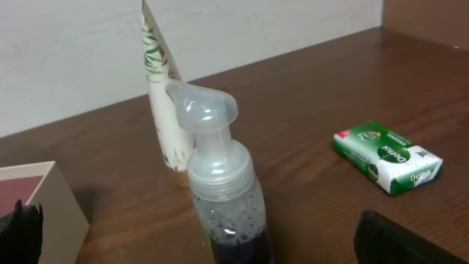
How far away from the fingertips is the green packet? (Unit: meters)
0.277 m

